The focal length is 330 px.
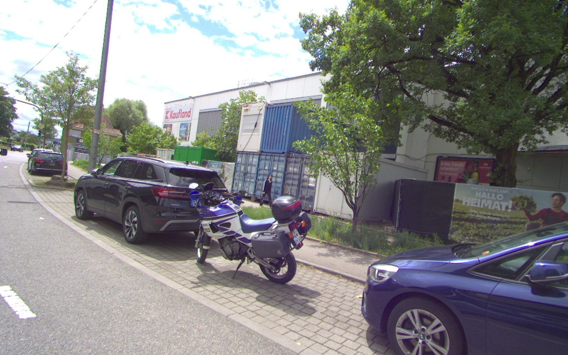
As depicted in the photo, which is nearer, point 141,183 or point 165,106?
point 141,183

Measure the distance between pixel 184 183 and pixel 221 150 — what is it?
19.5 meters

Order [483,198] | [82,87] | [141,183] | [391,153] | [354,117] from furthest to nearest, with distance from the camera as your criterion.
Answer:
[391,153] → [82,87] → [483,198] → [354,117] → [141,183]

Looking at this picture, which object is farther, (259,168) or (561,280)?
(259,168)

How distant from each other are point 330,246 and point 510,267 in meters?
5.23

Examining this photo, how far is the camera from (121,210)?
653 centimetres

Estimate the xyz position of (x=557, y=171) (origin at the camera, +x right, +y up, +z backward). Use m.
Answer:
(15.67, 0.34, -17.98)

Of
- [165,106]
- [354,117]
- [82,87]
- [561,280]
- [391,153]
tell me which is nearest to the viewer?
[561,280]

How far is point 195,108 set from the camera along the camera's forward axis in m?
47.3

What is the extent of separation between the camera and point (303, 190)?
1603cm

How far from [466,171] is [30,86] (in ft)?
80.5

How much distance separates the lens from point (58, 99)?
594 inches

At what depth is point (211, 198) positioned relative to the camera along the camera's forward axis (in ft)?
17.1

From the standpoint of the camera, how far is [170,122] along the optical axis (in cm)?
5355

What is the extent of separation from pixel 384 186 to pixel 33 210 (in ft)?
41.5

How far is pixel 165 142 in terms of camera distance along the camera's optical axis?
3748 cm

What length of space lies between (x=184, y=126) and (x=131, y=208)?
4533cm

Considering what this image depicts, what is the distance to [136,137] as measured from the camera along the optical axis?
146 ft

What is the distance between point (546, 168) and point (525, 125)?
50.4 feet

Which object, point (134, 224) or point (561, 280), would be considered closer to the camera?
point (561, 280)

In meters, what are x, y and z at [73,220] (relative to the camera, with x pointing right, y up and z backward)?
(-5.09, -1.00, -8.12)

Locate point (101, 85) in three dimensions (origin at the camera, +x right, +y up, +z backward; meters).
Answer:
(-7.90, 3.85, -14.64)

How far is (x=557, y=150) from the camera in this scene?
56.0ft
